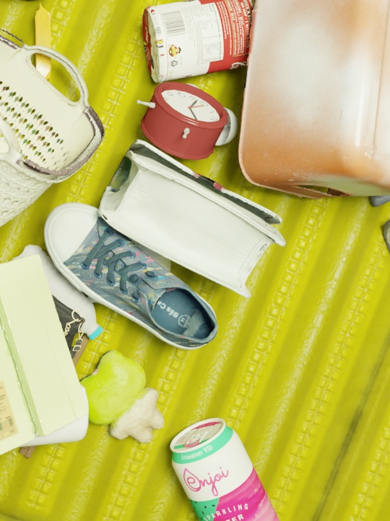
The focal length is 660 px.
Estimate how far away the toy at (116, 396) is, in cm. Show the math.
Edges: (117, 351), (117, 439)
Physical size ≈ 10.8 cm
Size in the image = 439 - 351 = 88 px
Distance = focal length · physical size / size in the image = 660 · 10.8 / 88 = 81.0 cm
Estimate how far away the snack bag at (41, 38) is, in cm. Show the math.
Edges: (42, 6), (43, 76)
Physical size ≈ 8.4 cm
Size in the image = √((43 - 42)² + (76 - 6)²) = 70 px
Distance = focal length · physical size / size in the image = 660 · 8.4 / 70 = 79.2 cm
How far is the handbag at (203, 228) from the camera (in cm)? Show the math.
Edges: (124, 156), (284, 245)
Physical size ≈ 21.1 cm
Size in the image = √((284 - 124)² + (245 - 156)²) = 183 px
Distance = focal length · physical size / size in the image = 660 · 21.1 / 183 = 76.1 cm
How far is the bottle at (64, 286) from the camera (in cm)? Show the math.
Edges: (25, 246), (101, 333)
Physical size ≈ 13.8 cm
Size in the image = √((101 - 25)² + (333 - 246)²) = 116 px
Distance = focal length · physical size / size in the image = 660 · 13.8 / 116 = 78.5 cm
